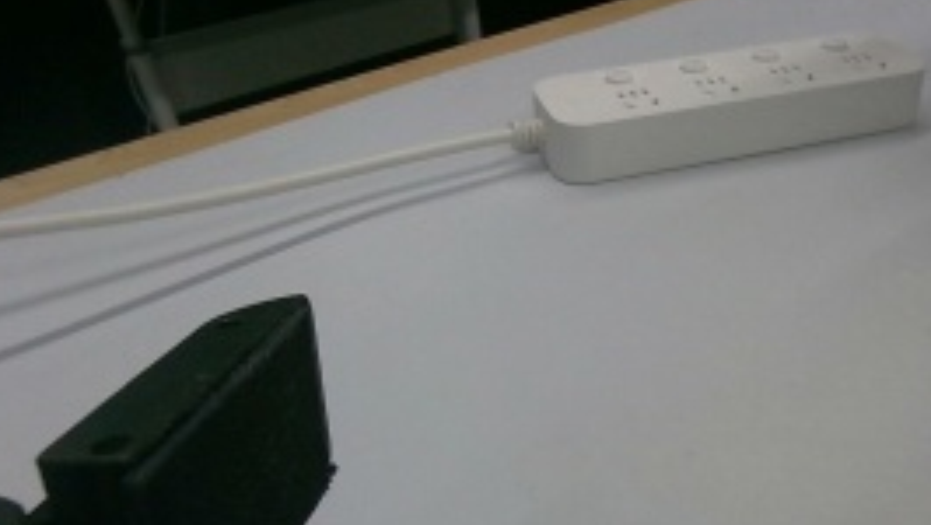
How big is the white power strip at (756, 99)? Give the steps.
True size ≈ 19.4 cm
Opposite edges: (547, 134), (920, 72)
Apparent size = sqrt((920 - 547)^2 + (134 - 72)^2) = 378 px
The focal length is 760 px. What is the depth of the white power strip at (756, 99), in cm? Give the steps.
Distance = focal length * true size / apparent size = 760 * 19.4 / 378 = 39.0 cm
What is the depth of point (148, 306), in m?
0.315
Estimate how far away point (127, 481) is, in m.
0.065
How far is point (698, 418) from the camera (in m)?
0.250
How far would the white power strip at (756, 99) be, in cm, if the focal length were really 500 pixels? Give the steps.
Distance = focal length * true size / apparent size = 500 * 19.4 / 378 = 25.7 cm
